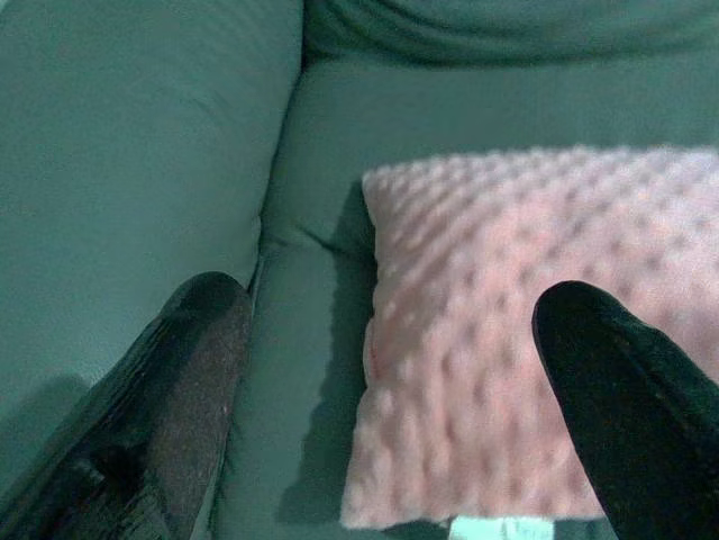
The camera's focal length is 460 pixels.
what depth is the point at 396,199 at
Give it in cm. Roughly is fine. roughly 30 cm
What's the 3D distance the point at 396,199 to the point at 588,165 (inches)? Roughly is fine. roughly 5 in
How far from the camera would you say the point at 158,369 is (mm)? roughly 67 mm
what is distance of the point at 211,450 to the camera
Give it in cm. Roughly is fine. roughly 8 cm
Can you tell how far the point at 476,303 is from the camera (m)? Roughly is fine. roughly 0.21 m
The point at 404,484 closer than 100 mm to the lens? no
